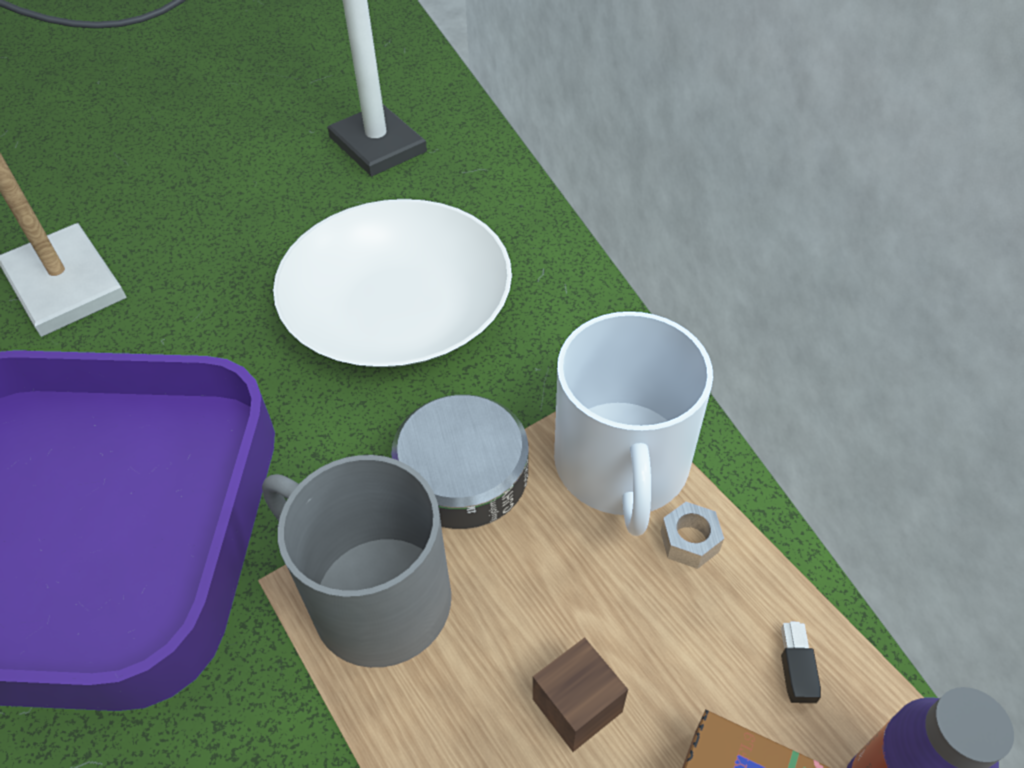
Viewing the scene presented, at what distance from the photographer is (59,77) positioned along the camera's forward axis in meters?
0.87

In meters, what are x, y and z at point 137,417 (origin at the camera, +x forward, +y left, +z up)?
(0.599, 0.256, -0.023)

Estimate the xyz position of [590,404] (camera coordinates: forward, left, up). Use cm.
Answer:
(59.2, -5.3, -1.4)

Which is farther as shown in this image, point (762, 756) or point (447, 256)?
point (447, 256)

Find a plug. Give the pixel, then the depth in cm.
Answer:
(799,665), 47.4 cm

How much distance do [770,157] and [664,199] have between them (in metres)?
0.29

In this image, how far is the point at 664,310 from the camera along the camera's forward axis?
1.44 metres

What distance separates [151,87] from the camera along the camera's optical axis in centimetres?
85.9

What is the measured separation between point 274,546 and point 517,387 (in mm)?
195

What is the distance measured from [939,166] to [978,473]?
311 millimetres

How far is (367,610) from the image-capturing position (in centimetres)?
43.1

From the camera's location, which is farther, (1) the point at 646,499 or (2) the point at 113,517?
(2) the point at 113,517

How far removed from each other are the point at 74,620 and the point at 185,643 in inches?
3.60

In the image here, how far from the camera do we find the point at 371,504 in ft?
1.65

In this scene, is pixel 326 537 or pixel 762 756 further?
pixel 326 537

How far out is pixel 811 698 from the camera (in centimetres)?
46.6

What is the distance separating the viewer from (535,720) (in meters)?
0.47

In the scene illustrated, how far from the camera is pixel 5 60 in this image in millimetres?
894

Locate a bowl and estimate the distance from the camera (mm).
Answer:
[392,283], 676 mm
